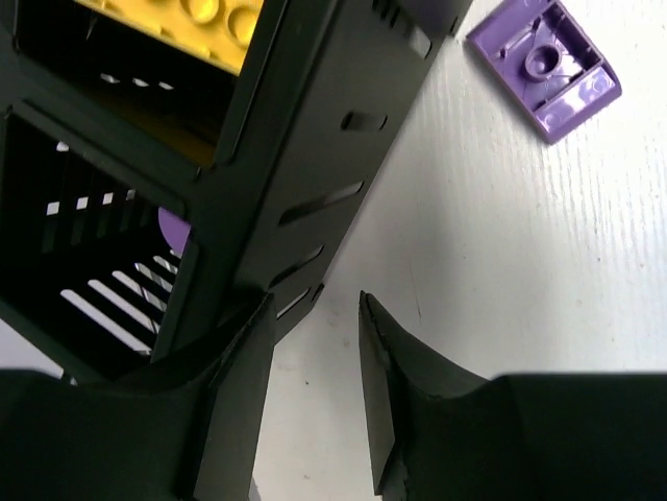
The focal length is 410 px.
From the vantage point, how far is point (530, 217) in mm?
200

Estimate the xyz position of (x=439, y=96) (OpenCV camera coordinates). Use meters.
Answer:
(0.052, -0.079, 0.200)

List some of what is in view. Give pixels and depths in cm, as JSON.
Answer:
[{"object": "loose purple lego", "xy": [544, 68], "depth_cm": 16.6}]

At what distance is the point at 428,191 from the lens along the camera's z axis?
0.214m

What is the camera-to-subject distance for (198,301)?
11.9 cm

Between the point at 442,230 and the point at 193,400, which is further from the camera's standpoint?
the point at 442,230

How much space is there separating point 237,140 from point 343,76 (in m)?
0.032

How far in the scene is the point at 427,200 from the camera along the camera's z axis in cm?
21.6

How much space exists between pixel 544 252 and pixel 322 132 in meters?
0.145

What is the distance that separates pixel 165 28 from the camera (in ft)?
0.405

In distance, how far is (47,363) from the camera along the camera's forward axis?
38.4 cm

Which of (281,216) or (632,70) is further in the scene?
(632,70)

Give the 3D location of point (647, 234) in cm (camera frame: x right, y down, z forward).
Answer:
(14.3, -1.0, 18.4)

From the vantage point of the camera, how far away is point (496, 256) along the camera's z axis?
21.1 cm

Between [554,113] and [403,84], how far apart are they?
0.065 meters

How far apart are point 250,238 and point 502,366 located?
0.178 meters

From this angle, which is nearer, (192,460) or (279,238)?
(192,460)

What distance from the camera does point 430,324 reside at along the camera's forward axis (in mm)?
235
